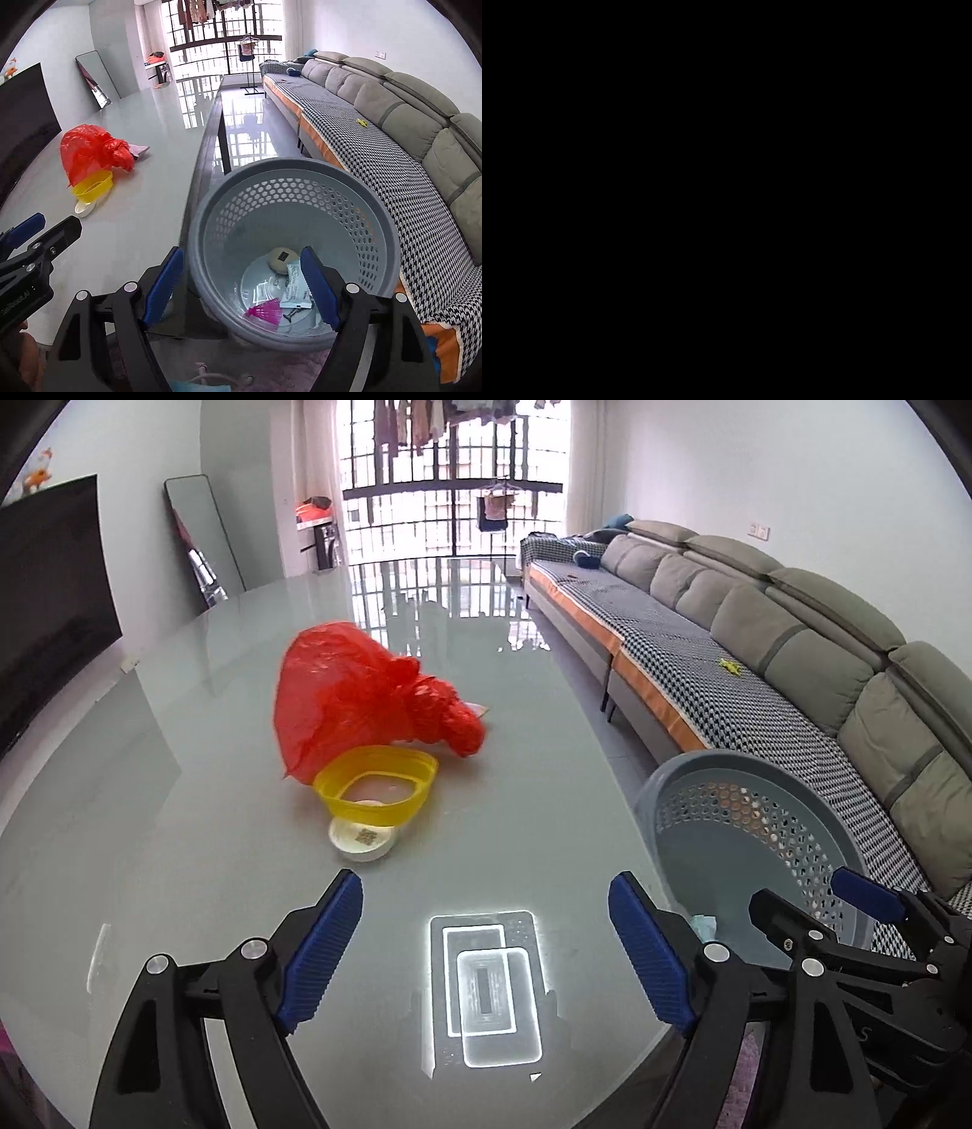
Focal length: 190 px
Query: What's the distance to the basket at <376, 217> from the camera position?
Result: Roughly 215 mm.
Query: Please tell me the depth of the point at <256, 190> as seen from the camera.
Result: 306 mm or so.
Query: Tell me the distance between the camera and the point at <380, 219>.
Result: Around 207 mm.
